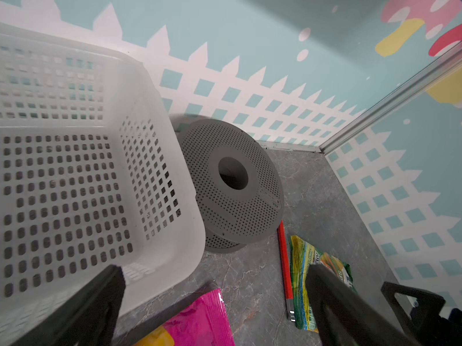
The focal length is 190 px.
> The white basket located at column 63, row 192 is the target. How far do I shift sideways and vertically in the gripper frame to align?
18.4 centimetres to the left / 4.7 centimetres down.
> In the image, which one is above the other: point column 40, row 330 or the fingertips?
The fingertips.
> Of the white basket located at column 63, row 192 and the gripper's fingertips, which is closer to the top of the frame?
The white basket located at column 63, row 192.
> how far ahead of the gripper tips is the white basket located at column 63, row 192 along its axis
13.9 centimetres forward.
